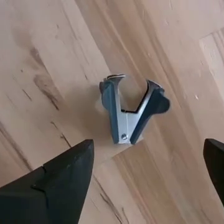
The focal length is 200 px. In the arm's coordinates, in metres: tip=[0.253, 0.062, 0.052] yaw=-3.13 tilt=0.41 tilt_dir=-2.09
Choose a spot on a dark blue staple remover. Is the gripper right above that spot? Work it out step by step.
Dark blue staple remover: pixel (129, 117)
Spot straight below the gripper: (132, 134)
Offset right in the picture ≈ -0.002 m
Offset up in the picture ≈ 0.014 m
Picture right, in the arm's axes = (cos(yaw), sin(yaw)) = (cos(-3.13), sin(-3.13)) = (-1.000, -0.012)
Picture up, in the arm's axes = (-sin(yaw), cos(yaw)) = (0.012, -1.000)
Move = offset right · picture right + offset up · picture up = -0.002 · (-1.000, -0.012) + 0.014 · (0.012, -1.000) = (0.002, -0.014) m
Target = tip + move = (0.253, 0.062) + (0.002, -0.014) = (0.255, 0.048) m
Length of the move = √(0.002² + (-0.014)²) = 0.014 m
Lined up (within 0.02 m)? 0.014 < 0.02, so yes
